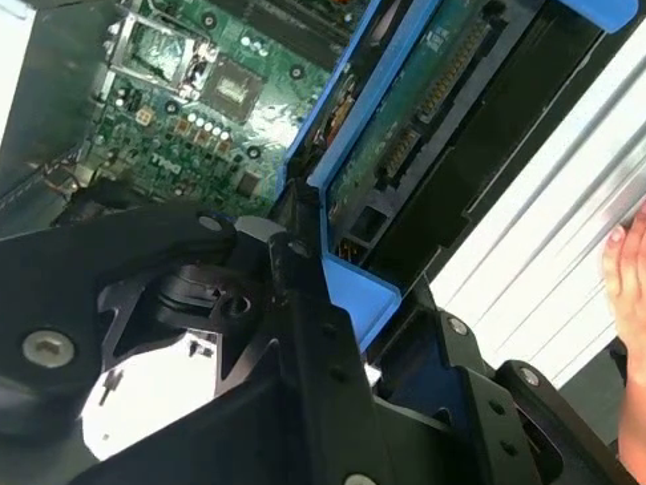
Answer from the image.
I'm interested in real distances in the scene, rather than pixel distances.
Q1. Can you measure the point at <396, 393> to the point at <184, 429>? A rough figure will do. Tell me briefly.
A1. Approximately 7 centimeters.

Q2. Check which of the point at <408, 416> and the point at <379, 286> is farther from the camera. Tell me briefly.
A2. The point at <379, 286>, by depth.

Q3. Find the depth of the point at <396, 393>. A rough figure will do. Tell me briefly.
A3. Approximately 12 centimeters.

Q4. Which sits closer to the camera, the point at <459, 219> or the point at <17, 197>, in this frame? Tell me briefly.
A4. The point at <459, 219>.

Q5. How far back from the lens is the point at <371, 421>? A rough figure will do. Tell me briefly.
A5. It's 7 centimeters away.

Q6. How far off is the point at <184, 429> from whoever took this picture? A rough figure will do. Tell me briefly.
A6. 7 centimeters or so.

